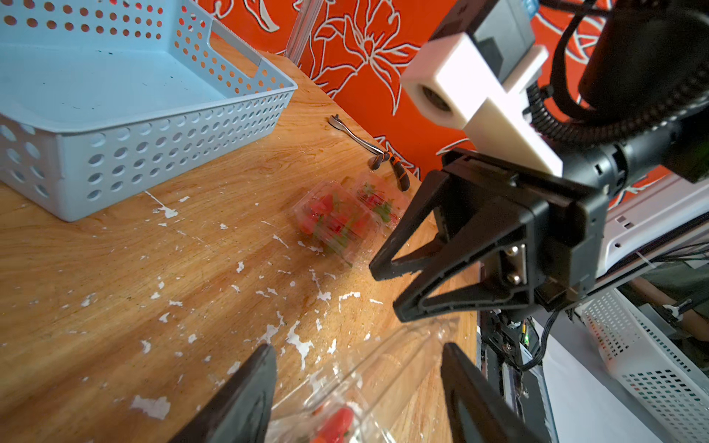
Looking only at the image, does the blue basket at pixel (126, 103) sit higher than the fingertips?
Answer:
yes
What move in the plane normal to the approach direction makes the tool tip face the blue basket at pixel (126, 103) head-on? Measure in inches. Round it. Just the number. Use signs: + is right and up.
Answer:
[-10, 3]
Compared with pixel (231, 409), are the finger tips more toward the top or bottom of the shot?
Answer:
top
